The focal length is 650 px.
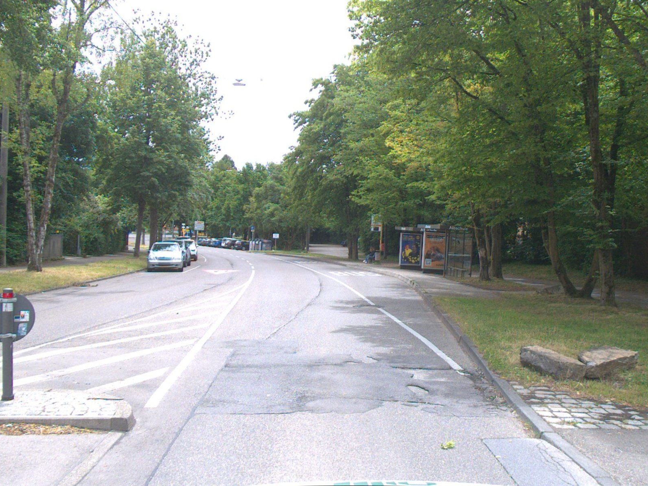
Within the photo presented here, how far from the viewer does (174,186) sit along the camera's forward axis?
40253mm

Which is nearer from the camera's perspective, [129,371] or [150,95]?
[129,371]

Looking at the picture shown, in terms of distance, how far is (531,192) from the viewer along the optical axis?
60.8 feet

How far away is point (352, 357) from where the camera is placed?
342 inches

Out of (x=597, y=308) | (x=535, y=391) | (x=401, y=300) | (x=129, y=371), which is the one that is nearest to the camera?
(x=535, y=391)

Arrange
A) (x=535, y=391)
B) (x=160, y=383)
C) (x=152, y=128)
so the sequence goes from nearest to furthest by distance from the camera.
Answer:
(x=535, y=391) < (x=160, y=383) < (x=152, y=128)

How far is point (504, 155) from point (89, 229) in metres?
35.5

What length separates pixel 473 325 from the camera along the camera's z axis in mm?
11246

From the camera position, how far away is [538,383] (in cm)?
694

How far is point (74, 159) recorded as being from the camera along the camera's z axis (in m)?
32.4

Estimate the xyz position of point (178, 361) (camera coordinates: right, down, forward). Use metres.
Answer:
(-1.85, 1.45, 8.44)

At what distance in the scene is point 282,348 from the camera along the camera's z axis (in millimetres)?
9469

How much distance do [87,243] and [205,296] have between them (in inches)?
1192

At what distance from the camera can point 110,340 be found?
10.1 metres

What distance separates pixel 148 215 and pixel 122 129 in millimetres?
13087

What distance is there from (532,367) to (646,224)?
21.8 m

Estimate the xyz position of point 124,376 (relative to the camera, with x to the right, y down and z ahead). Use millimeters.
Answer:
(-2190, 1404, 7314)

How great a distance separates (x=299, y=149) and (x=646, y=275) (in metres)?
30.4

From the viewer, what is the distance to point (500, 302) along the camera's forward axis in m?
17.8

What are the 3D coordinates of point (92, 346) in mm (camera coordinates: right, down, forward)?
(-3320, 1420, 9556)

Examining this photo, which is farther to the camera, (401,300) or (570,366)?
(401,300)

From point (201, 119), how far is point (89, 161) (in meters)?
14.3
